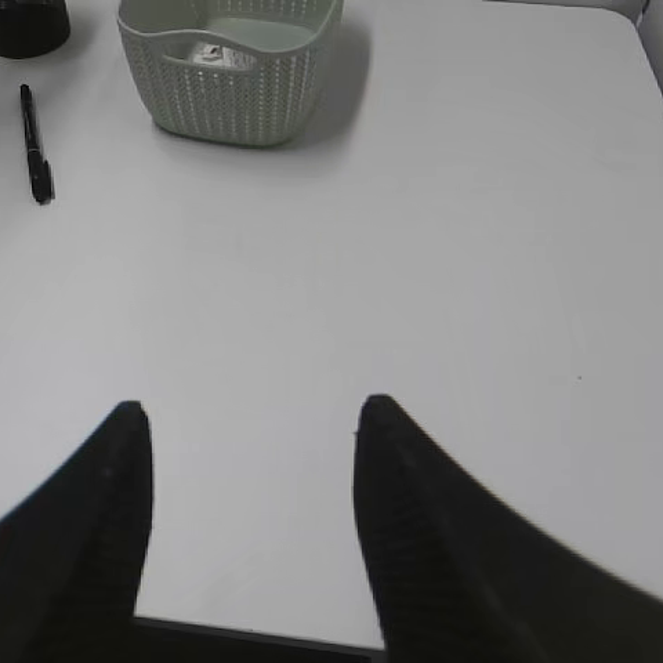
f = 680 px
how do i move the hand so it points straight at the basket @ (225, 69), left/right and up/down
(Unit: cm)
Move 1.4 centimeters left and 2.9 centimeters up.
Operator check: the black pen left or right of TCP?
Hmm, left.
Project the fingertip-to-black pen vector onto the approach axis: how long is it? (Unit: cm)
39.3 centimeters along the approach axis.
